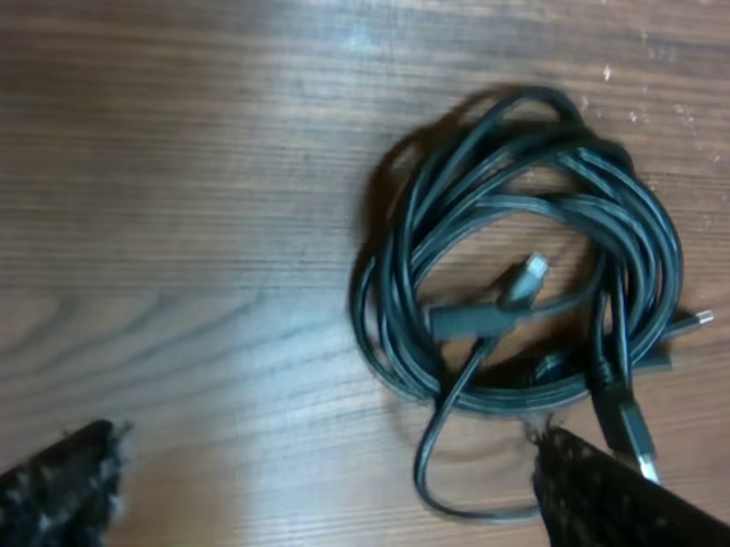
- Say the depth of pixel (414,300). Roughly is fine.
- Approximately 16 centimetres
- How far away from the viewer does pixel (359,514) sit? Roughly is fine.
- Approximately 24 centimetres
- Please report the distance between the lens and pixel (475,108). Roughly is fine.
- Approximately 16 centimetres
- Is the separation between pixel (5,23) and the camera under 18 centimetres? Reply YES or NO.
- YES
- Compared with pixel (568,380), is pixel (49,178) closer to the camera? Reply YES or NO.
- YES
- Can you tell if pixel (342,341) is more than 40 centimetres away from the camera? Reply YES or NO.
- NO
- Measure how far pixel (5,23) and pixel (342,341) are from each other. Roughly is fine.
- Approximately 14 centimetres
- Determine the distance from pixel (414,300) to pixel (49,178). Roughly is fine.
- Approximately 12 centimetres
